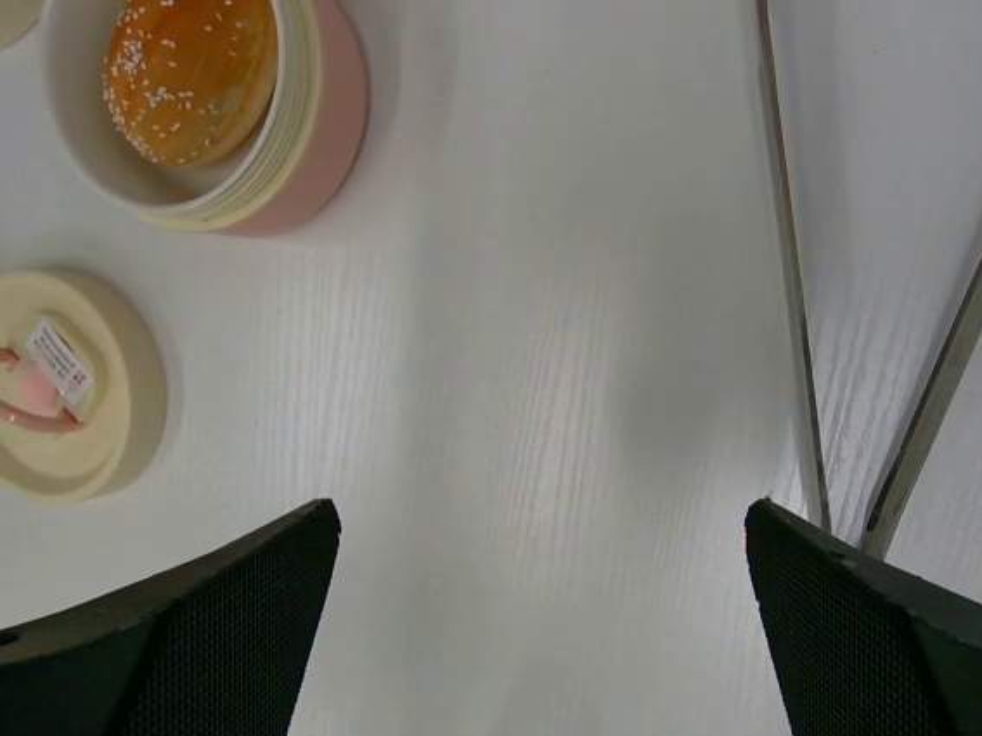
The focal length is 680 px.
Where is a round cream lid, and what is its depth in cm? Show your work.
Location: (66, 321)
Opposite edges: (83, 276), (83, 499)
Size in the image = 499 - 276 = 223 px
Real size ≈ 10.8 cm
Depth = focal length · real size / size in the image = 680 · 10.8 / 223 = 32.9 cm
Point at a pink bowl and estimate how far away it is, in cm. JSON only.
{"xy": [321, 172], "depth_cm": 26.7}
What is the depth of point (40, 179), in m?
0.329
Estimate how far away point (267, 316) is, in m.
0.308
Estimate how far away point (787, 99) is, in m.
0.241
